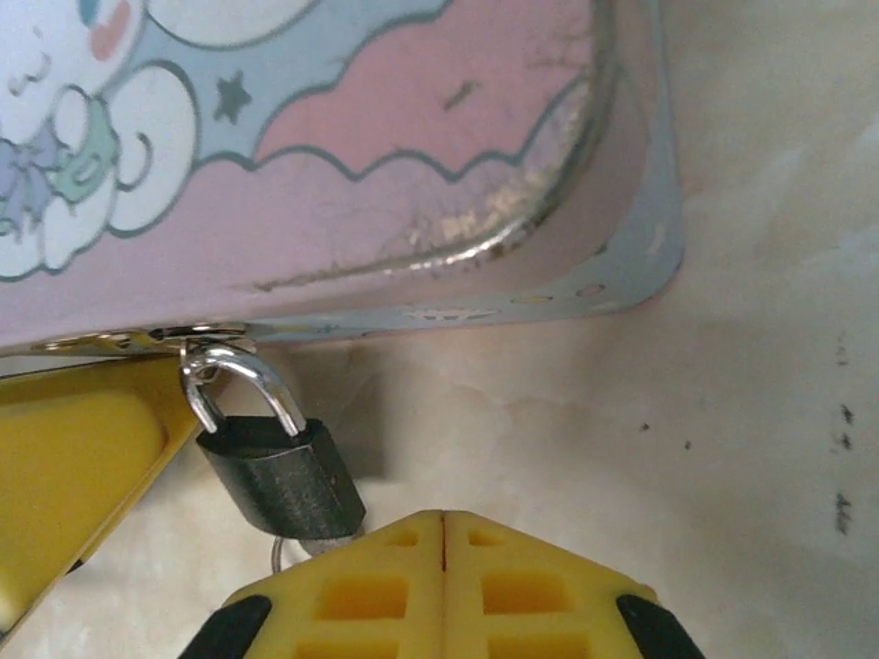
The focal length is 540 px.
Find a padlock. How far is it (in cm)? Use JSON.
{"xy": [279, 466], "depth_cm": 11.0}
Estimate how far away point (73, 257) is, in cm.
7.0
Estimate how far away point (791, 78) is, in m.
0.09
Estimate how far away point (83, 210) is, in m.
0.07
